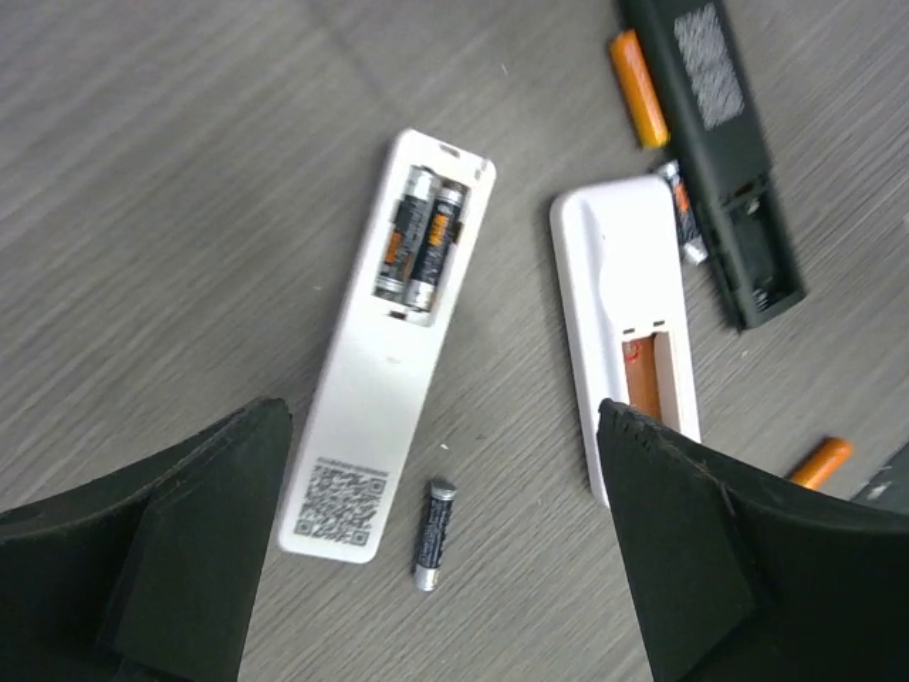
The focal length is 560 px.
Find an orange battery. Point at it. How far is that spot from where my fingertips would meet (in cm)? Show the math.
Where the fingertips would meet: at (443, 412), depth: about 14.9 cm
Orange battery: at (627, 53), depth: about 21.0 cm
Ahead = object depth - fingertip depth = 21.0 - 14.9 = 6.1 cm
Right of the fingertips: about 6.8 cm
Down from the fingertips: about -12.9 cm
Straight-line distance = sqrt(ahead^2 + right^2 + down^2) = sqrt(6.1^2 + 6.8^2 + (-12.9)^2) = 15.8 cm
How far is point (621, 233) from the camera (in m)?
0.207
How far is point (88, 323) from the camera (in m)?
0.182
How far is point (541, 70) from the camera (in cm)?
21.0
